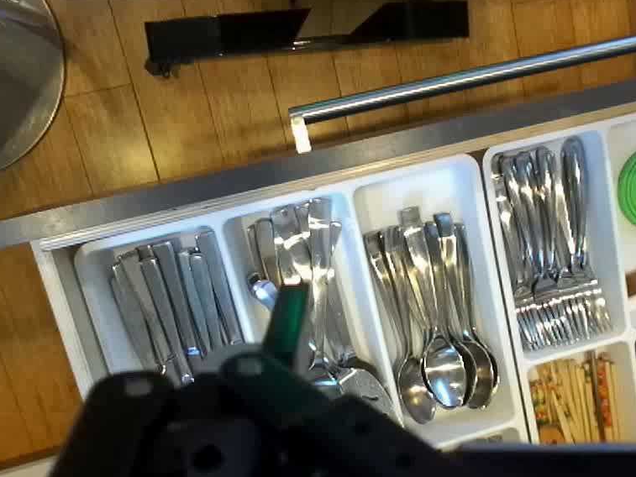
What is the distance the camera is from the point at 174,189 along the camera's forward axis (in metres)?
0.517

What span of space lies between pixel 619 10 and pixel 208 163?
3.131 feet

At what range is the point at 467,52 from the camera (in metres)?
1.315

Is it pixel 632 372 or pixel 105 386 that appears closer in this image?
pixel 105 386

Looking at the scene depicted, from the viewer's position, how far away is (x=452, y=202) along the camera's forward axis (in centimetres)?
59.8

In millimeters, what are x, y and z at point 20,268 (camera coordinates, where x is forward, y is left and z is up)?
(1320, 612, -62)

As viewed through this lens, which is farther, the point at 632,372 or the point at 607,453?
the point at 632,372

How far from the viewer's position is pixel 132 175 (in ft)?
4.294

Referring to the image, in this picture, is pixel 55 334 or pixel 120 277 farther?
pixel 55 334

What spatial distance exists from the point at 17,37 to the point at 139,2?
0.802ft

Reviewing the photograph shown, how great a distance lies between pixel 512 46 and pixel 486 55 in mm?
62

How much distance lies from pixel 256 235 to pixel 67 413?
3.271 feet

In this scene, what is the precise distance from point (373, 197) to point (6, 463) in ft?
3.935

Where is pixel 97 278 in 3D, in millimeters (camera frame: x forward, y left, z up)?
(584, 203, -37)

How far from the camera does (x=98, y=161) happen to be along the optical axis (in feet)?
4.255

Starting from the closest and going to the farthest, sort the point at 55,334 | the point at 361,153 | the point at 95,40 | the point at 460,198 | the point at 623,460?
the point at 623,460 → the point at 361,153 → the point at 460,198 → the point at 95,40 → the point at 55,334

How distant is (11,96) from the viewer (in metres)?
1.264

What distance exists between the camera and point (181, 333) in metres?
0.605

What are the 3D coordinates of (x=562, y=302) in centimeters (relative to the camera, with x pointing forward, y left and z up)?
(59.1, -24.1, -6.3)

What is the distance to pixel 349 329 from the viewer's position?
60.4 centimetres

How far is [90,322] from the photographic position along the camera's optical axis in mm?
565

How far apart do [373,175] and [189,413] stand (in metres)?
0.454

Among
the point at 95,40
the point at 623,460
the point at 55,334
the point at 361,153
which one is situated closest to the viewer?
the point at 623,460
